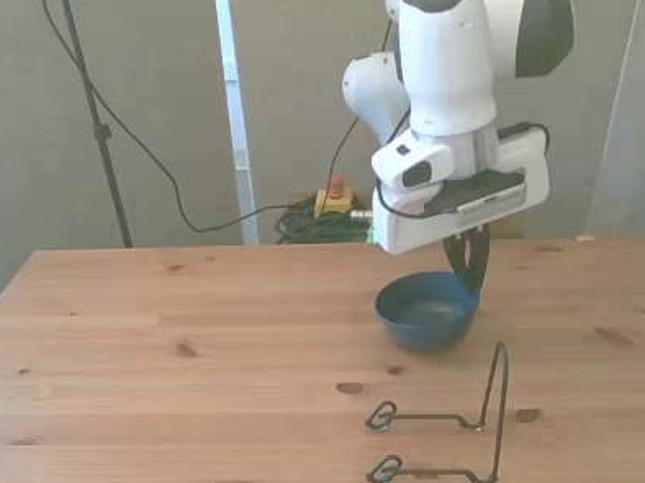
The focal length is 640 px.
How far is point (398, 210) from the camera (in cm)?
66.5
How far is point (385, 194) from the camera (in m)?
0.666
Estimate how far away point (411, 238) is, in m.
0.691
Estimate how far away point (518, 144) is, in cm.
67.8
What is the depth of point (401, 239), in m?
0.689
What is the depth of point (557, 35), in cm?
62.7
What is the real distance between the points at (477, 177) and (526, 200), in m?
0.082
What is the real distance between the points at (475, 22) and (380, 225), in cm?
21.5
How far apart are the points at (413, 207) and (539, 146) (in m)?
0.148
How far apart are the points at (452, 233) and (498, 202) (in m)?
0.059
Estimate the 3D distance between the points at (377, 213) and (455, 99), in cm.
14.4
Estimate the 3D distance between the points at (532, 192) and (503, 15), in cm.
18.6
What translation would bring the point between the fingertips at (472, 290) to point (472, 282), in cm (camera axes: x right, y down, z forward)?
-0.5, -1.0, -2.1
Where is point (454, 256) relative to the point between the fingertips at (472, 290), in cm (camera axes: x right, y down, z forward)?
-3.1, -3.9, -4.3
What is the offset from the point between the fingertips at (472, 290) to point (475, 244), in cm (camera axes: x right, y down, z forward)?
-0.8, -5.2, -4.8
